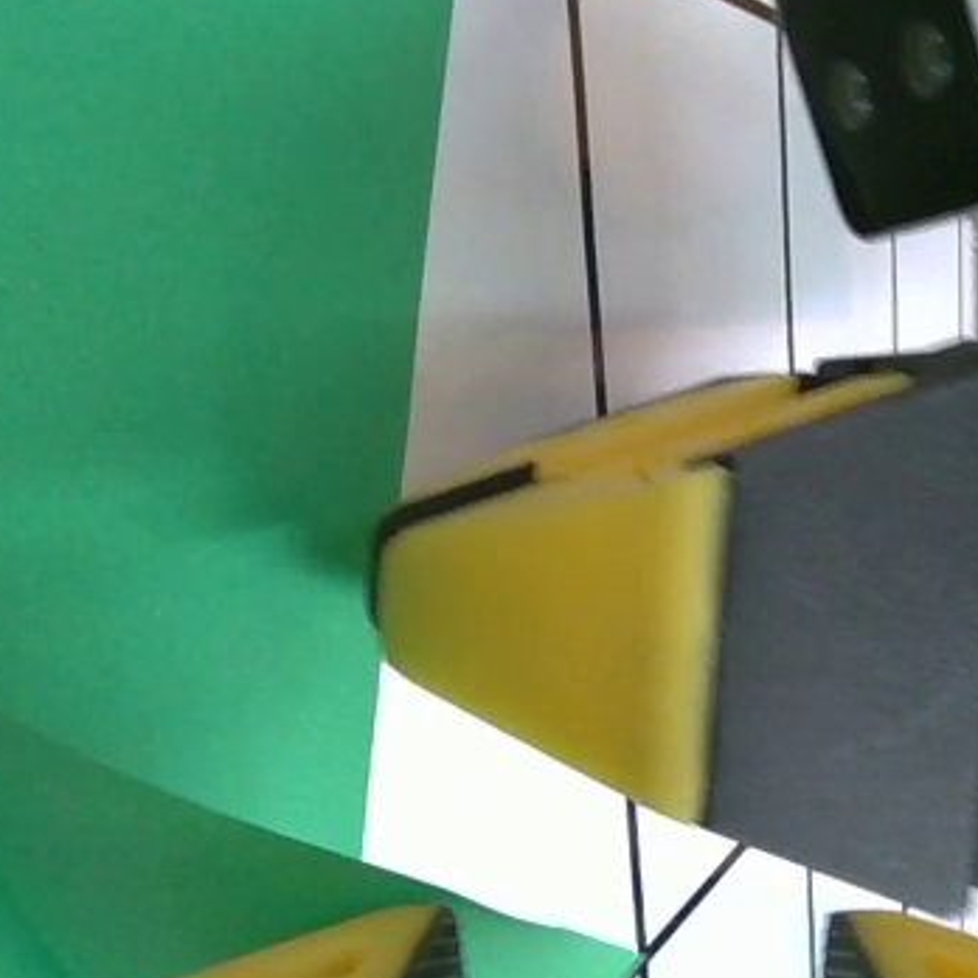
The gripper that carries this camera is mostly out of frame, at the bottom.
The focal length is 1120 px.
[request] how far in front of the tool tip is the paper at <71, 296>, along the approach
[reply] 4.4 centimeters along the approach axis.
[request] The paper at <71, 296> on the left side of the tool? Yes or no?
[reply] yes
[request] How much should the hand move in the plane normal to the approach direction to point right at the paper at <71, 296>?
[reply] You'd move 5.8 centimeters to the left and 4.6 centimeters up.
